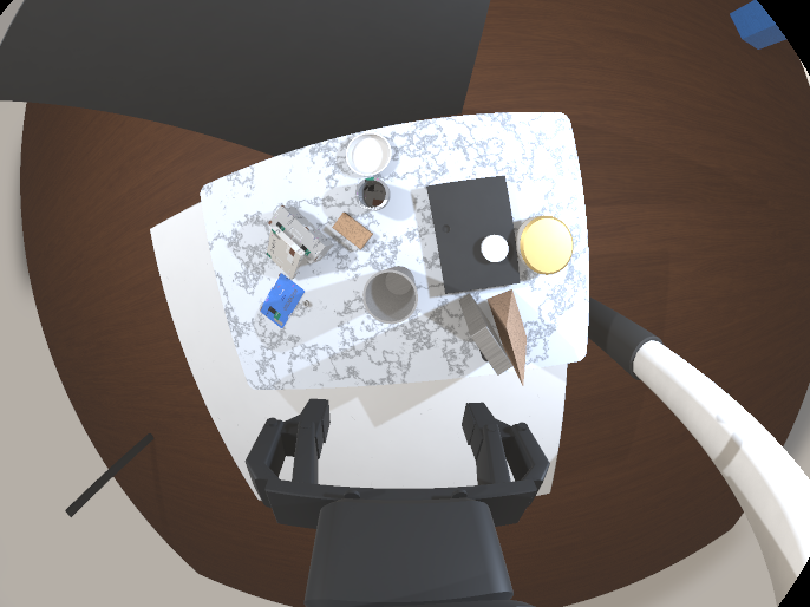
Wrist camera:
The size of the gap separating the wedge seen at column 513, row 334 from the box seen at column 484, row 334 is 0.008 m.
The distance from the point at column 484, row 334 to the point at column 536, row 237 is 0.179 m.
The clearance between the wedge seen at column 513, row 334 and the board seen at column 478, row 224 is 0.011 m.
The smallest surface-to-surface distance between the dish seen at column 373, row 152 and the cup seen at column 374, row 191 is 0.008 m.
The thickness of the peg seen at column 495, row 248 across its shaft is 0.039 m.
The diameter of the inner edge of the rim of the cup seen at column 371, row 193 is 0.039 m.
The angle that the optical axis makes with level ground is 74 deg.
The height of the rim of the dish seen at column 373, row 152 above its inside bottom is 0.008 m.
